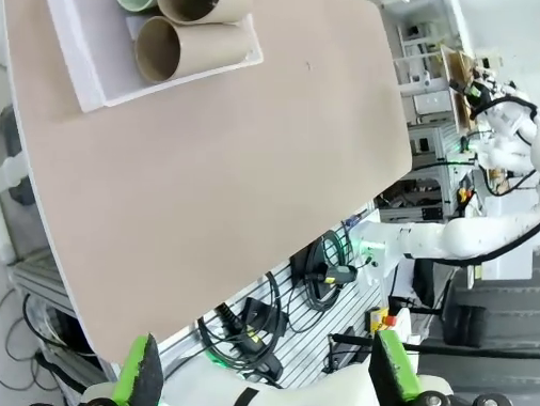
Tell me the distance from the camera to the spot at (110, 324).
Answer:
43.2 cm.
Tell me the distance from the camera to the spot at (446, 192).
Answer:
249.0 cm.
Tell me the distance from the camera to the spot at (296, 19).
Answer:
77.4 cm.
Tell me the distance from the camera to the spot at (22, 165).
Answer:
66.0 cm.
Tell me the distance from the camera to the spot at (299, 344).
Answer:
96.5 cm.
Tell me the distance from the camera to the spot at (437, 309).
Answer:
265.2 cm.
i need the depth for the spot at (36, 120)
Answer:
37.5 cm.
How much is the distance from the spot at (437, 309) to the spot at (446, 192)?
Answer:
88.0 cm.
